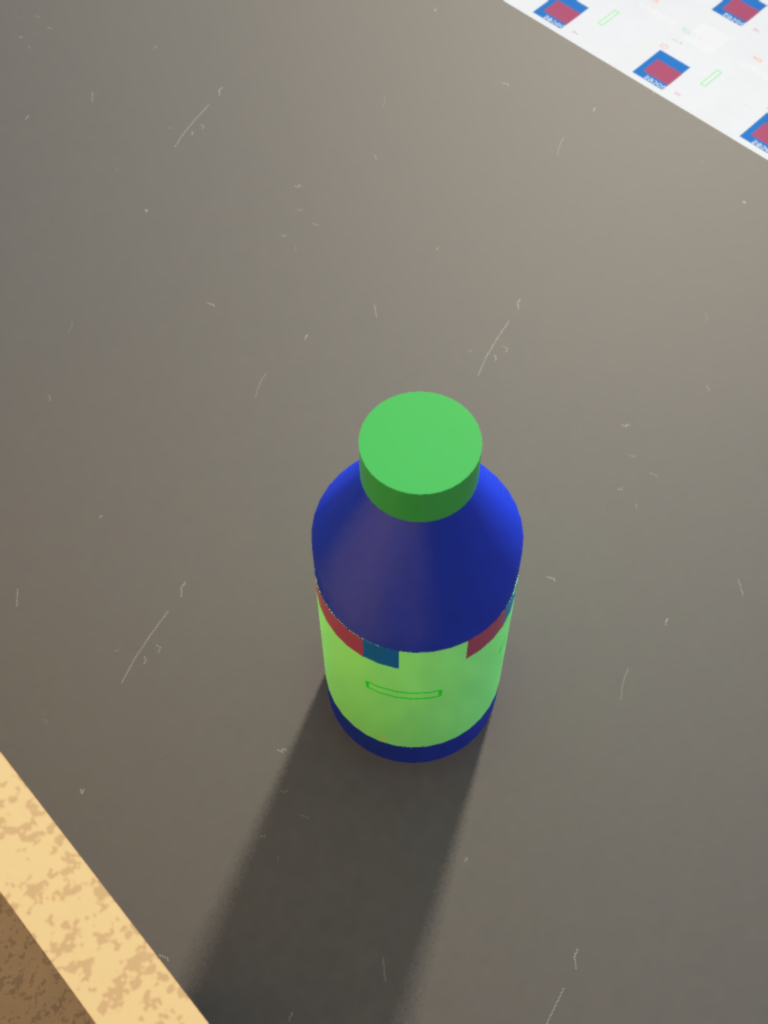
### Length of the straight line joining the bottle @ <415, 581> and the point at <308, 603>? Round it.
roughly 0.13 m

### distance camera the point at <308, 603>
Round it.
roughly 0.45 m

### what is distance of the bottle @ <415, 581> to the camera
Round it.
roughly 0.32 m

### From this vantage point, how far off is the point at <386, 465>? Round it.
roughly 0.31 m

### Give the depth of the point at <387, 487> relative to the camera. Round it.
roughly 0.30 m

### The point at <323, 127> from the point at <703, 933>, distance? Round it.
roughly 0.37 m

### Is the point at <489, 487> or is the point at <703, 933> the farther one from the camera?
the point at <703, 933>

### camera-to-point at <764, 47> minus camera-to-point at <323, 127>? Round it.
roughly 1.16 m

